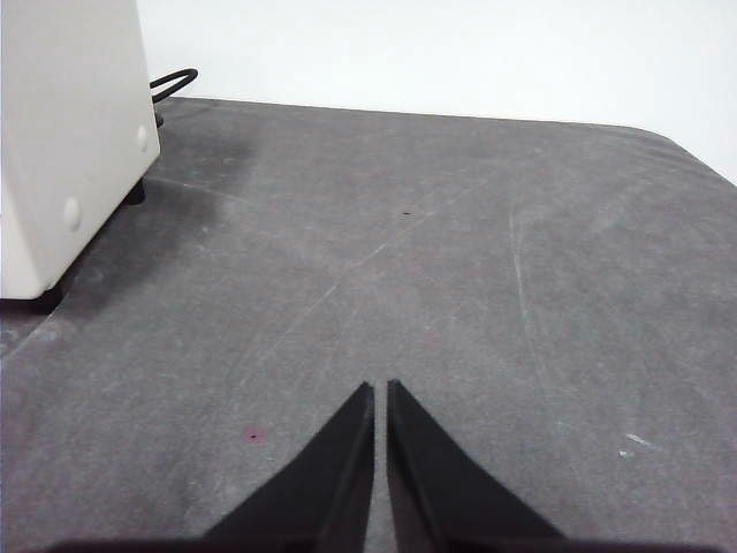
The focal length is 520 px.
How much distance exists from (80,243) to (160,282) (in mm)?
52

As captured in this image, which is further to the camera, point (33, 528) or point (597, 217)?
point (597, 217)

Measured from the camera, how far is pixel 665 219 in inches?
18.80

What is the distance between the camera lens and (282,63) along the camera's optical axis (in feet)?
2.135

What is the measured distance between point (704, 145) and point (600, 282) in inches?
18.56

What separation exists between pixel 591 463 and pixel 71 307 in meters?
0.299

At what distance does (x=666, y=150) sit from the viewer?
0.651 m

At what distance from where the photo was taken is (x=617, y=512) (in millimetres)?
229

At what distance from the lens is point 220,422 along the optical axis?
0.252 metres

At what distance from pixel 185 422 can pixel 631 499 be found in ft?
0.685

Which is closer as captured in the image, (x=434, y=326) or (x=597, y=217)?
(x=434, y=326)

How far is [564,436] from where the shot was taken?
261mm

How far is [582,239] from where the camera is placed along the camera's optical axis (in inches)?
17.12

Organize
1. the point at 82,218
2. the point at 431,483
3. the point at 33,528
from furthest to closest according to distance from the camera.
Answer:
the point at 82,218 > the point at 33,528 > the point at 431,483

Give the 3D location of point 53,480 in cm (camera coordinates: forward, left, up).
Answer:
(21.9, 13.7, -8.7)

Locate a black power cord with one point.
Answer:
(188, 76)

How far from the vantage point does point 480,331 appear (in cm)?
32.4

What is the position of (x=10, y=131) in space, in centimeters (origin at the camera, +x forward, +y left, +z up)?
(23.8, 16.8, 6.6)
